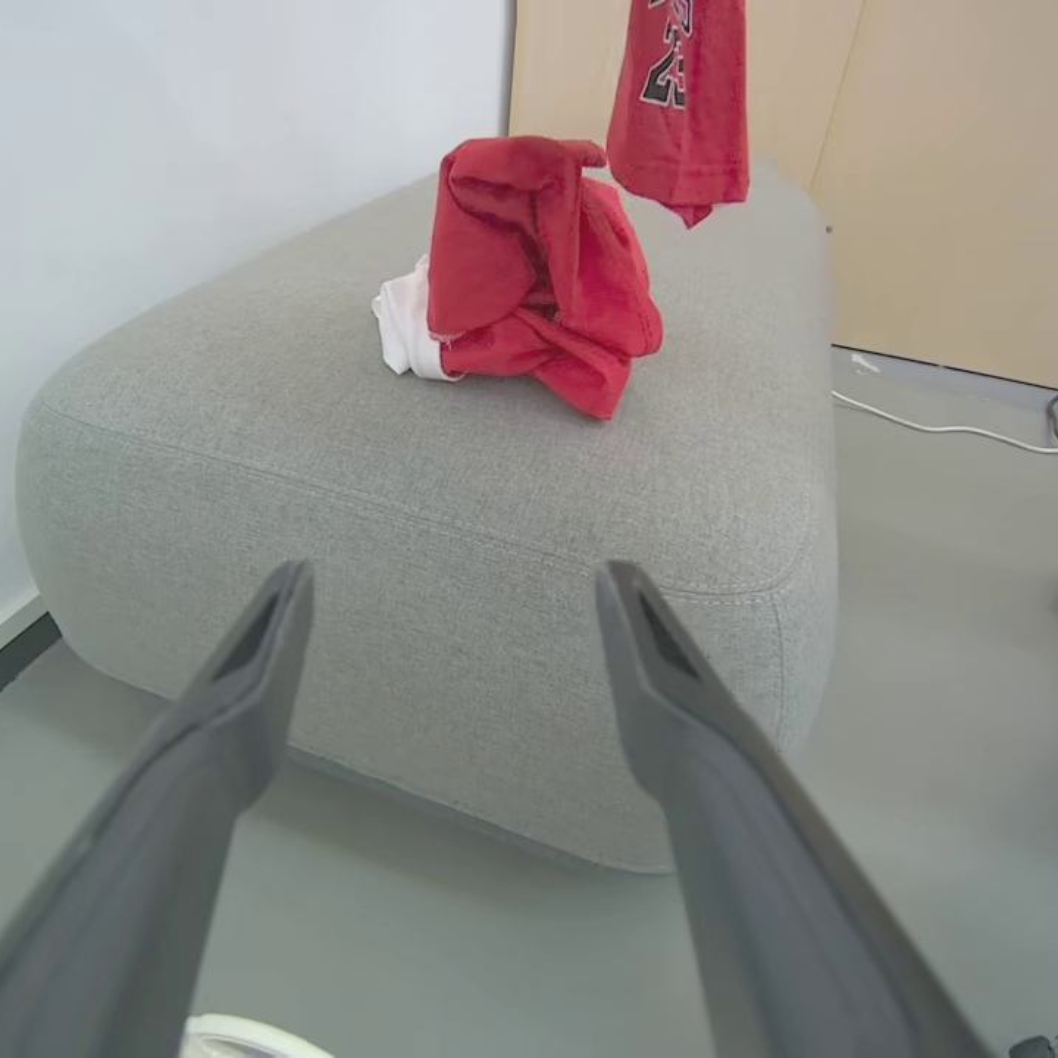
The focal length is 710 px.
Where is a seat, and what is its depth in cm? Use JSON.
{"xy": [462, 515], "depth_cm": 39.4}
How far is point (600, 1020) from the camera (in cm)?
48.5
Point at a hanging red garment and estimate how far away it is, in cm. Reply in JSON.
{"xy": [679, 102], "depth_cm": 27.0}
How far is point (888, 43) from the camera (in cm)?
102.5
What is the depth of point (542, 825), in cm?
45.7
